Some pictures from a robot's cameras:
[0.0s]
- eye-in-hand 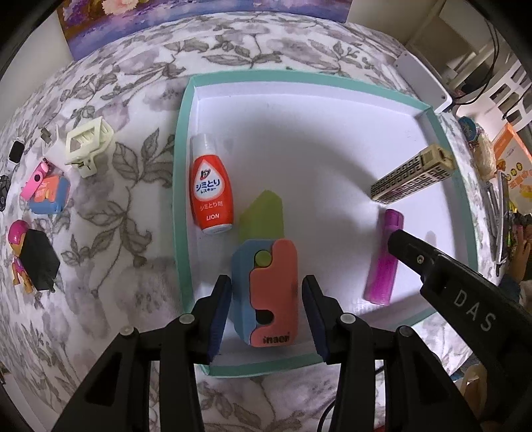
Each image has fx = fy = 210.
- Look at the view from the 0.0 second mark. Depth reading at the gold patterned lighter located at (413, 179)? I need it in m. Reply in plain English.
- Roughly 0.109 m from the viewpoint.
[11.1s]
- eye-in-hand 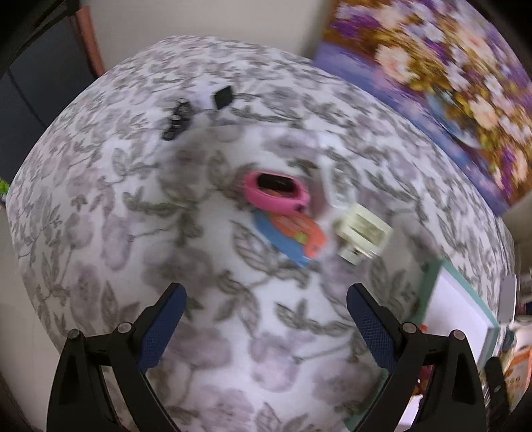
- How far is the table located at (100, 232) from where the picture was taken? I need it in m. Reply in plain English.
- It's 0.181 m away.
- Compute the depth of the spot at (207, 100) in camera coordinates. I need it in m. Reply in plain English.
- Around 0.256 m.
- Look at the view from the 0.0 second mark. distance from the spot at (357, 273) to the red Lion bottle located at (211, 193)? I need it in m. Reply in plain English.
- 0.124 m
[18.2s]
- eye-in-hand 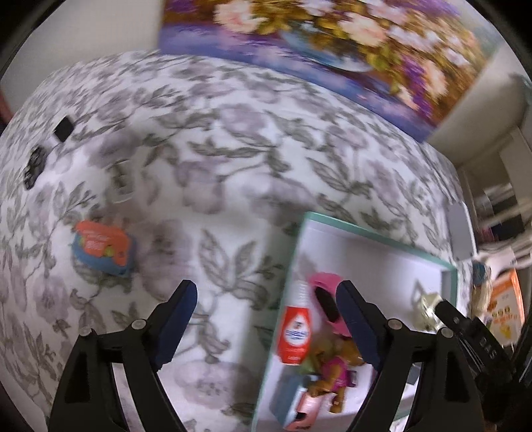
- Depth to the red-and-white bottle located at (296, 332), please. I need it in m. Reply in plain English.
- About 0.152 m.
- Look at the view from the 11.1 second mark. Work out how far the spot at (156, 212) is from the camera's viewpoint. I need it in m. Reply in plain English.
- Around 0.195 m.
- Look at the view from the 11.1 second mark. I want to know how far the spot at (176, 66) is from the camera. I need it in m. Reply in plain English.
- Close to 0.295 m.
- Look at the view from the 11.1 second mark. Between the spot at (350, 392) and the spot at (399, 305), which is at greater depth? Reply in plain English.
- I think the spot at (399, 305).
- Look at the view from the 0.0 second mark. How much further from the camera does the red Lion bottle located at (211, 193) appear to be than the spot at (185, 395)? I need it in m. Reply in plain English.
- 0.085 m.
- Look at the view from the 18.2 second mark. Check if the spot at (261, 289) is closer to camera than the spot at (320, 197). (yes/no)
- Yes
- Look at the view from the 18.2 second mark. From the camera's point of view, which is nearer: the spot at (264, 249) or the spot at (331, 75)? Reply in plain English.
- The spot at (264, 249) is closer.
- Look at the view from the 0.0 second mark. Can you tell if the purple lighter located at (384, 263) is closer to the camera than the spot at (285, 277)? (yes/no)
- No
